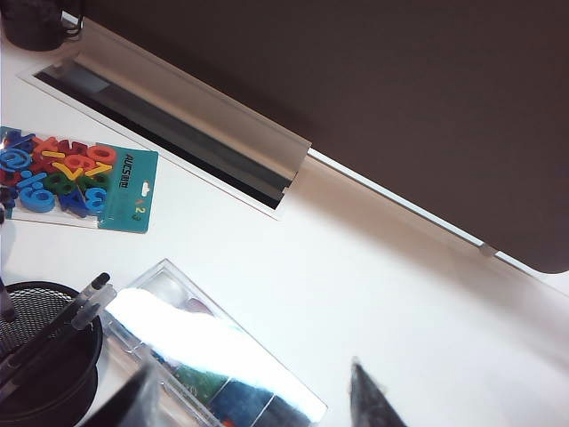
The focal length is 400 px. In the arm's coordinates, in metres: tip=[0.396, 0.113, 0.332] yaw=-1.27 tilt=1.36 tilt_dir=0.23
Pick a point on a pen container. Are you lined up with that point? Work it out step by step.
Pen container: at (56, 398)
Where the gripper would land if it went straight down: below the image
Gap right in the image ≈ -0.075 m
Gap up in the image ≈ 0.053 m
Image right, in the arm's axes = (cos(yaw), sin(yaw)) = (cos(-1.27), sin(-1.27)) = (0.296, -0.955)
Image up, in the arm's axes = (-sin(yaw), cos(yaw)) = (0.955, 0.296)
Move = gap right * image right + gap up * image up = -0.075 * (0.296, -0.955) + 0.053 * (0.955, 0.296) = (0.028, 0.087) m
Goal = tip + move = (0.396, 0.113) + (0.028, 0.087) = (0.424, 0.200) m
Distance to move = sqrt(0.028^2 + 0.087^2) = 0.091 m
Lined up (within 0.02 m)? 0.091 >= 0.02, so no
